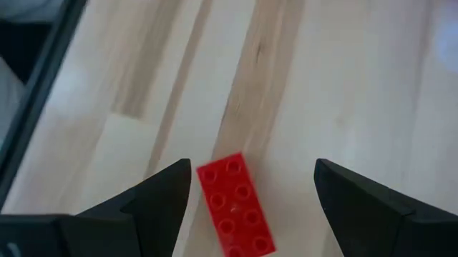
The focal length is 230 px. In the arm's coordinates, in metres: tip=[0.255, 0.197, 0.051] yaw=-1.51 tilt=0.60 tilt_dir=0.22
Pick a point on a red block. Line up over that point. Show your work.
Red block: at (235, 205)
Spot straight below the gripper: (255, 173)
Error right in the image ≈ -0.012 m
Error up in the image ≈ -0.020 m
Image right, in the arm's axes = (cos(yaw), sin(yaw)) = (cos(-1.51), sin(-1.51)) = (0.061, -0.998)
Image up, in the arm's axes = (-sin(yaw), cos(yaw)) = (0.998, 0.061)
Move = error right * image right + error up * image up = -0.012 * (0.061, -0.998) + (-0.020) * (0.998, 0.061) = (-0.021, 0.011) m
Target = tip + move = (0.255, 0.197) + (-0.021, 0.011) = (0.234, 0.208) m
Distance to move = sqrt((-0.021)^2 + 0.011^2) = 0.024 m
Lined up before the move (within 0.02 m)? 0.024 >= 0.02, so no
